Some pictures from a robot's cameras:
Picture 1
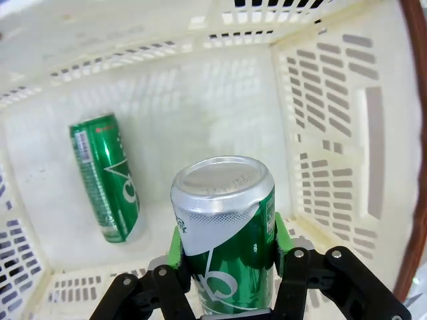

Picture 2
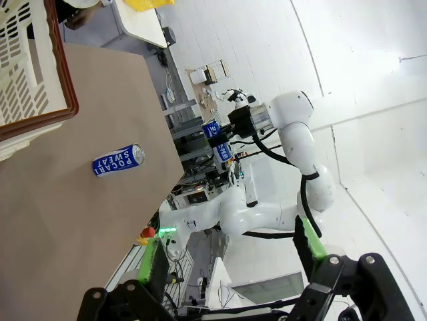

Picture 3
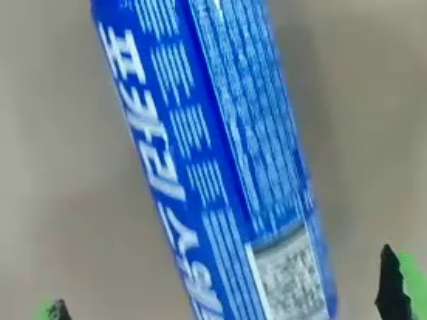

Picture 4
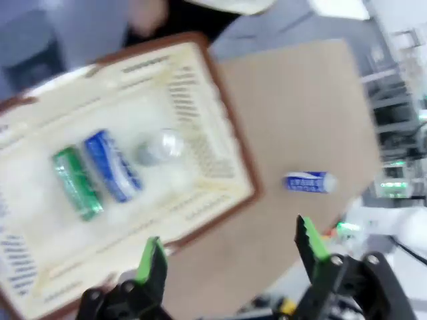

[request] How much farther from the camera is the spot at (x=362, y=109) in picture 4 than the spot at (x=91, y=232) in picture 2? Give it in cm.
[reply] 35.1 cm
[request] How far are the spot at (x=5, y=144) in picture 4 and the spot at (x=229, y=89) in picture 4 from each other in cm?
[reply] 48.4 cm
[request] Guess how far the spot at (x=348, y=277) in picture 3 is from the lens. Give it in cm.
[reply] 23.2 cm
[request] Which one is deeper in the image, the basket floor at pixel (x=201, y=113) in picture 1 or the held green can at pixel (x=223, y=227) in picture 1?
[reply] the basket floor
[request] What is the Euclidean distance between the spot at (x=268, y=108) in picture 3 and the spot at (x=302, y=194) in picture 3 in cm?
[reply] 3.1 cm
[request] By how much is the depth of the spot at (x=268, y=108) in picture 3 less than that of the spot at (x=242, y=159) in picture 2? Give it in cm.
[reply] 315.9 cm
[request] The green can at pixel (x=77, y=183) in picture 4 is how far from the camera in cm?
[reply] 35.6 cm
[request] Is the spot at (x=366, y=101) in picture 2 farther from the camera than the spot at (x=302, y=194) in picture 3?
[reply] yes
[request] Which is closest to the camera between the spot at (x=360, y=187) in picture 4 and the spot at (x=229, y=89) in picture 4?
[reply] the spot at (x=229, y=89) in picture 4
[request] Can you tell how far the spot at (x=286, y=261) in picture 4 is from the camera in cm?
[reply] 63.0 cm
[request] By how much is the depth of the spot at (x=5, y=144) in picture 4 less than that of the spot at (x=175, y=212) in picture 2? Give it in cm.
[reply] 75.5 cm
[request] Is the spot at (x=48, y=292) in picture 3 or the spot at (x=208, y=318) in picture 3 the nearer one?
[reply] the spot at (x=208, y=318) in picture 3
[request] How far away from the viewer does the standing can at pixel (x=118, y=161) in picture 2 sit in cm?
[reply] 53.6 cm
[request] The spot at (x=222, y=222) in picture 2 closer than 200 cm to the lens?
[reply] yes
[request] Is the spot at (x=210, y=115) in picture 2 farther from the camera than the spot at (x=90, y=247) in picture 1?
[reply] yes
